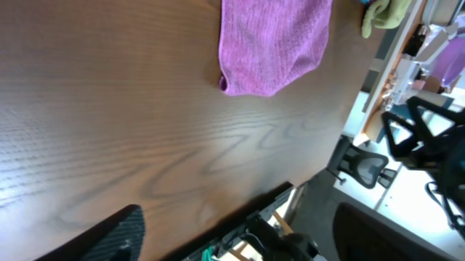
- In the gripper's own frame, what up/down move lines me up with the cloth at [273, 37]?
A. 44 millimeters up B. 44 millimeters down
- A
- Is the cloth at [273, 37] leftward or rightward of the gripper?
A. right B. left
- A
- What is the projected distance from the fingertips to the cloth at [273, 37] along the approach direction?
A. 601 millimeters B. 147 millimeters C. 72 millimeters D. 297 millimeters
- D
